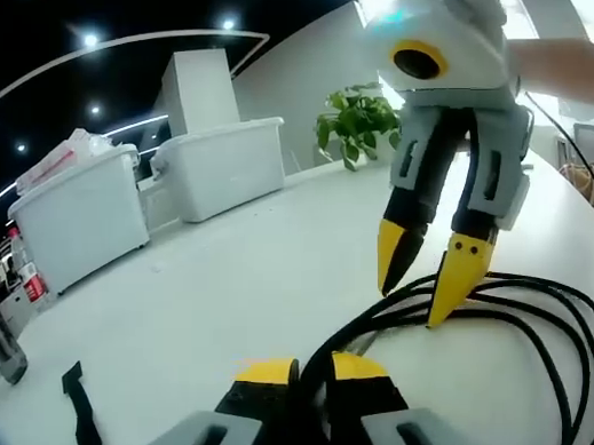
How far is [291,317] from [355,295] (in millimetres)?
50

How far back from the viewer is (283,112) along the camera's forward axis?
3.296 meters

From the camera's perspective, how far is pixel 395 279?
0.141 metres

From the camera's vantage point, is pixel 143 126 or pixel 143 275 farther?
pixel 143 126

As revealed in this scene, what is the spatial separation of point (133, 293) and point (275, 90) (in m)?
3.634

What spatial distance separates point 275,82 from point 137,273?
3.579m

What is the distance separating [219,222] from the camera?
22.18 inches

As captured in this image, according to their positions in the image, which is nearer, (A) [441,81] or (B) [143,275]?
(A) [441,81]

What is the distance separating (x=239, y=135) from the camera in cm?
65.5

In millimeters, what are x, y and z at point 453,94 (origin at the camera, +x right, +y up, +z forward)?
(79, 69, 93)

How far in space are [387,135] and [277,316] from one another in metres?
0.770

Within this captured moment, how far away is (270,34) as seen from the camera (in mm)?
2743

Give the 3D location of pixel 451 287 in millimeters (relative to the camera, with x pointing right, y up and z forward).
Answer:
(78, -32, 101)

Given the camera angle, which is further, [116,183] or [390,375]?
[116,183]

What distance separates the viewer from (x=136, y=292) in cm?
28.0

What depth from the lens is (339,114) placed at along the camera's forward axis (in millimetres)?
790

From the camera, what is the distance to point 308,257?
0.254 m

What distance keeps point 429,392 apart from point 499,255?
0.144 metres

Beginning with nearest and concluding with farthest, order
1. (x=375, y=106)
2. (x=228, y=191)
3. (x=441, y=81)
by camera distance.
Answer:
1. (x=441, y=81)
2. (x=228, y=191)
3. (x=375, y=106)

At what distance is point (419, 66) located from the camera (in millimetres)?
82

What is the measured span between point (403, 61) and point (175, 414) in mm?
218

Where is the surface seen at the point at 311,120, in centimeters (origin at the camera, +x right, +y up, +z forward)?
(17.9, 134.2, 297.9)

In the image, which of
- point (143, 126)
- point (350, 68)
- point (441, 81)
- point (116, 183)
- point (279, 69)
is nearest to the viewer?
point (441, 81)
